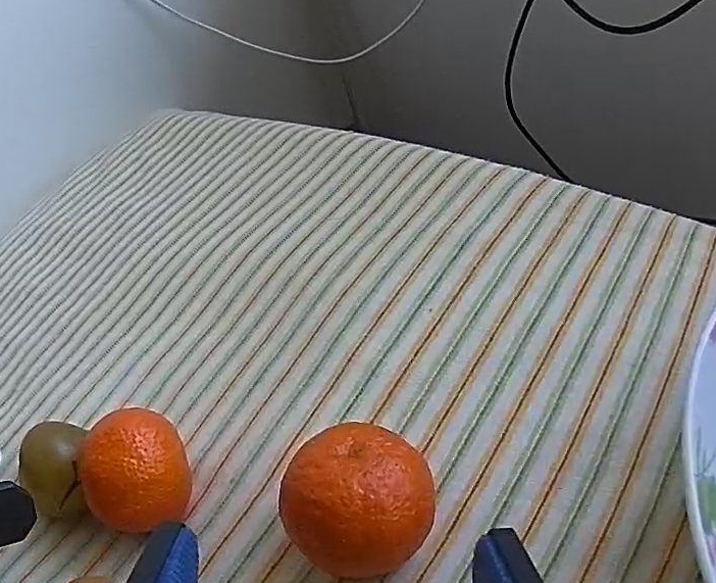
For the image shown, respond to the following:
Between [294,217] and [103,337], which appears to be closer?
[103,337]

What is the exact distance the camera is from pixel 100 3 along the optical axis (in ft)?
1.18

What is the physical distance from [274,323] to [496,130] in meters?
0.33

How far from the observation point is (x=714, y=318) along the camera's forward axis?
145 mm

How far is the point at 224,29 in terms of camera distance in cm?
44.6

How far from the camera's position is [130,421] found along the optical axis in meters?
0.17

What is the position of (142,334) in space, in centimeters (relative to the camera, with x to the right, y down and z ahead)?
(-8.7, 1.6, 24.4)

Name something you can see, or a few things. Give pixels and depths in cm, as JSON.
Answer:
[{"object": "lone mandarin", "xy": [356, 498], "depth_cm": 13.6}]

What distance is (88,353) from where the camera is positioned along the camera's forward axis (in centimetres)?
24.4

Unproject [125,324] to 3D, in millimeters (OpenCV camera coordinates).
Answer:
(-97, 12, 251)

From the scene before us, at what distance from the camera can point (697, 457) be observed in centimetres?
12.0

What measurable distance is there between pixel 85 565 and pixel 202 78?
36.9cm

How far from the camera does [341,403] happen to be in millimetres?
195

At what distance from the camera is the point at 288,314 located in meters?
0.23

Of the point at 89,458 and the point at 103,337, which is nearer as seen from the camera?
the point at 89,458

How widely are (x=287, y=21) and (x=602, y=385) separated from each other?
42.5cm

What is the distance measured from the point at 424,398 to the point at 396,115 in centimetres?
41.0

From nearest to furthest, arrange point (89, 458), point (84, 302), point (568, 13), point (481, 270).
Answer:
point (89, 458) < point (481, 270) < point (84, 302) < point (568, 13)
